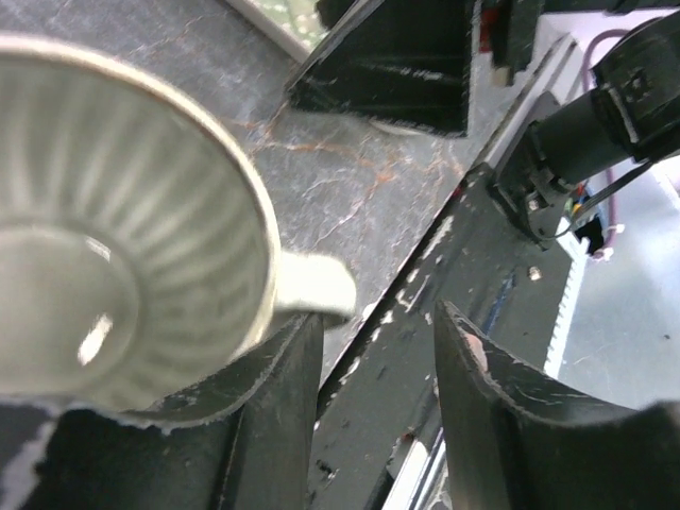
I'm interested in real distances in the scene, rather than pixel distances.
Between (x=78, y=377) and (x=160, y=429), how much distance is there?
0.426 ft

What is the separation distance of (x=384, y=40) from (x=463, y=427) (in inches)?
5.52

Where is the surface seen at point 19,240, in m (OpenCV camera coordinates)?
(-0.103, -0.005, 0.158)

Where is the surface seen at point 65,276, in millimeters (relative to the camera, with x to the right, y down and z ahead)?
(-91, 7, 161)

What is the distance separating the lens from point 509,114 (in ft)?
1.30

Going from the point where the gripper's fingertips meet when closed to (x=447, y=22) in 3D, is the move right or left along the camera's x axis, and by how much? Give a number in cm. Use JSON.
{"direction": "right", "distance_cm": 2.6}

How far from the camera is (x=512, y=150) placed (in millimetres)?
357

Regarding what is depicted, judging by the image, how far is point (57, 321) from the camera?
0.15 meters

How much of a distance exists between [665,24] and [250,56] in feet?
0.87

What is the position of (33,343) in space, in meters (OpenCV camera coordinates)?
(-0.094, 0.027, 0.150)

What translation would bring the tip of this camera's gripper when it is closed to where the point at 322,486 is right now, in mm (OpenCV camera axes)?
(-19, 72, 33)

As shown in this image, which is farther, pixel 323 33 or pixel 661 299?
pixel 661 299

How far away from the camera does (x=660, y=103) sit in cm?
28.1

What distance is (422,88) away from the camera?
0.582ft

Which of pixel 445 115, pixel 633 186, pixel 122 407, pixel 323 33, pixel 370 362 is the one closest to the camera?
pixel 122 407

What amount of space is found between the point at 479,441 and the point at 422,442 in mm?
151

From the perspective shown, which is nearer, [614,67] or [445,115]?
[445,115]

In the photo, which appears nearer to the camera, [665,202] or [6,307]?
[6,307]

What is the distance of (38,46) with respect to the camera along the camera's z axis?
11.0cm

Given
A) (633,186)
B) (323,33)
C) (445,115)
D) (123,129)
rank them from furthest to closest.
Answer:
(633,186) → (323,33) → (445,115) → (123,129)

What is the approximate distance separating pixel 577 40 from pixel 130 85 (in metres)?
0.65

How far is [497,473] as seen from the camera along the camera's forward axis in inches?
2.51

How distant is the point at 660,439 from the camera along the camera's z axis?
0.102 ft

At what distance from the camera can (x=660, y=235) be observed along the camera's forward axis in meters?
0.50

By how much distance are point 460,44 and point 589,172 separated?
24.5 centimetres

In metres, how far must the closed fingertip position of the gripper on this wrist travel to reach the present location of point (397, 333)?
0.09

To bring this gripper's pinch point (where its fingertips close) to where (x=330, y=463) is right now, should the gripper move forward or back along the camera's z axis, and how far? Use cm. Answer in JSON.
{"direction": "forward", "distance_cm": 3.9}
